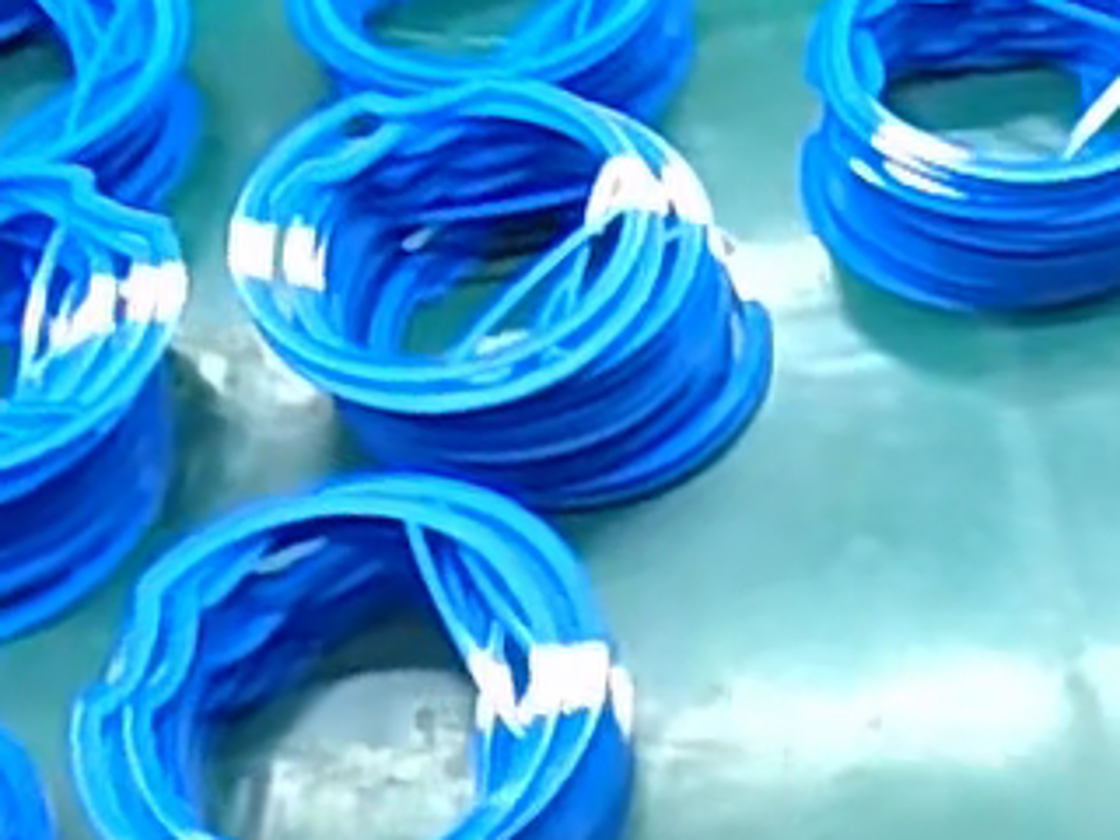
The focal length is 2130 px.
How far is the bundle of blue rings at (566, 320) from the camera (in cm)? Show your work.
Edges: (243, 306), (762, 306)
Physical size ≈ 12.1 cm
Size in the image = 762 - 243 = 519 px
Distance from the camera = focal length × physical size / size in the image = 2130 × 12.1 / 519 = 49.7 cm
